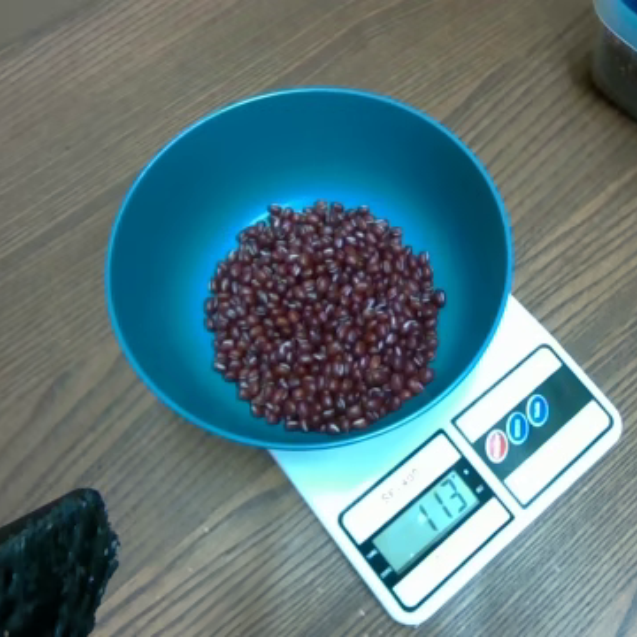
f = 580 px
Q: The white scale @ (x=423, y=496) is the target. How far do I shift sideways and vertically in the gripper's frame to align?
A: right 1.5 cm, down 12.7 cm
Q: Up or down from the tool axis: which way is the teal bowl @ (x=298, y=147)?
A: up
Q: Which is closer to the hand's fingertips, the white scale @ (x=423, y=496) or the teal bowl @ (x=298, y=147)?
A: the white scale
